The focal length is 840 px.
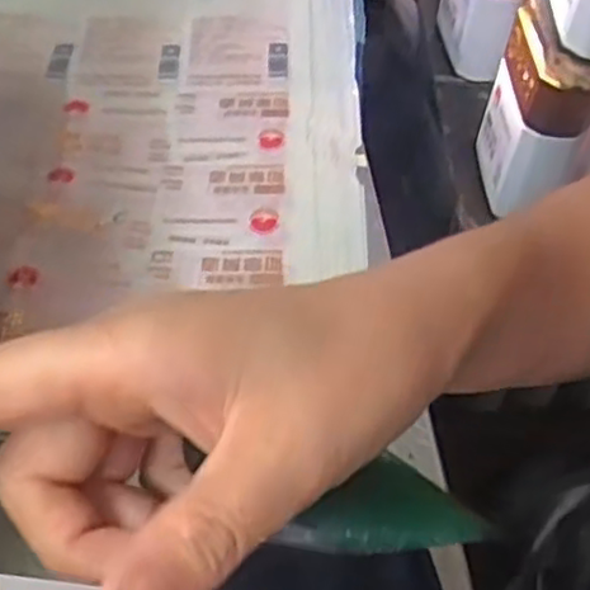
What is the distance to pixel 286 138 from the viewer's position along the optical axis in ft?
1.745

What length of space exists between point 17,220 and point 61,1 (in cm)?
21.5

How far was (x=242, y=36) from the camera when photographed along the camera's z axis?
60.3cm

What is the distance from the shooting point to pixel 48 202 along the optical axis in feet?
1.655

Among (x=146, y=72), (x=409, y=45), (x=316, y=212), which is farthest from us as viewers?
(x=409, y=45)

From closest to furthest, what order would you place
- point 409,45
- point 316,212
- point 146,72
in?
point 316,212 → point 146,72 → point 409,45

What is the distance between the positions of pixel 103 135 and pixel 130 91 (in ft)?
0.151

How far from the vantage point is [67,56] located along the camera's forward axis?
58.6 cm

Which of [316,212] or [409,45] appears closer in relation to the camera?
[316,212]

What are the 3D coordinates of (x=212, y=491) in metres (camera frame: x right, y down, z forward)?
(-0.018, 0.043, 0.182)

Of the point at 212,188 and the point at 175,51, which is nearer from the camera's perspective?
the point at 212,188

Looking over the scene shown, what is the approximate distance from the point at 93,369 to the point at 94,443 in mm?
29

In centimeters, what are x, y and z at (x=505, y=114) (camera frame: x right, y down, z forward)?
(17.2, -14.6, 67.5)

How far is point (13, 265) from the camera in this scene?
1.557 ft

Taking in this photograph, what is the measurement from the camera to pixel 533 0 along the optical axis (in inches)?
22.55

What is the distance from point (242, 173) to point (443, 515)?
1.110 feet

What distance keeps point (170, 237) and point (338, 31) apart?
220 mm

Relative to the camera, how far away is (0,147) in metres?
0.525

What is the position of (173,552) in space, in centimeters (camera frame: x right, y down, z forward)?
(-2.5, 5.3, 17.3)

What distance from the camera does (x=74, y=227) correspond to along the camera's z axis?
1.621 ft

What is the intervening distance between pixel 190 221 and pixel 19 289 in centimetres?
10.1

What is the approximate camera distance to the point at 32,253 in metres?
0.479
